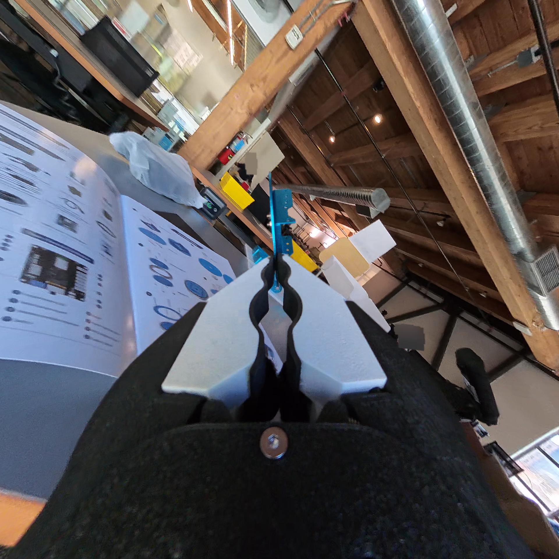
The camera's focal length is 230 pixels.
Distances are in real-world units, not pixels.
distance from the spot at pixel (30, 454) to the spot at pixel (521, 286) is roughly 5.3 m
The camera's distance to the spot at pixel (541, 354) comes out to 4.4 m.
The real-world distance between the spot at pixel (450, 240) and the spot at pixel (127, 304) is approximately 6.1 m.
